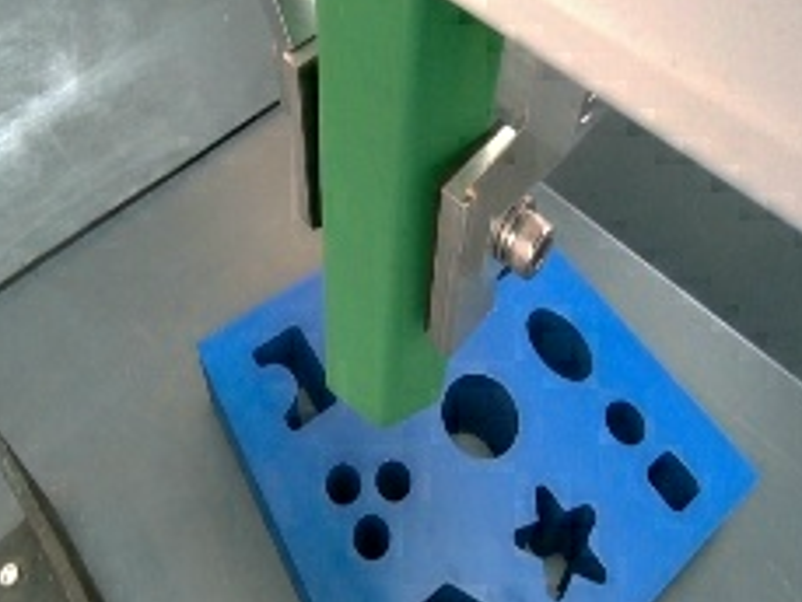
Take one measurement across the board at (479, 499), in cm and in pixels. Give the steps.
Real size ≈ 23.5 cm
Edge pixels: (298, 583), (693, 402)
Apparent size = √((693 - 298)² + (583 - 402)²) = 434 px
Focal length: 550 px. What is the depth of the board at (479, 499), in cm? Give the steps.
Distance from the camera = focal length × real size / apparent size = 550 × 23.5 / 434 = 29.8 cm
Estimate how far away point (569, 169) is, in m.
0.452
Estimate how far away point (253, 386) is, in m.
0.312
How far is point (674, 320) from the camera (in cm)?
40.5
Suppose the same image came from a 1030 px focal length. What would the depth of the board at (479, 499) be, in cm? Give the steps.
Distance from the camera = focal length × real size / apparent size = 1030 × 23.5 / 434 = 55.8 cm
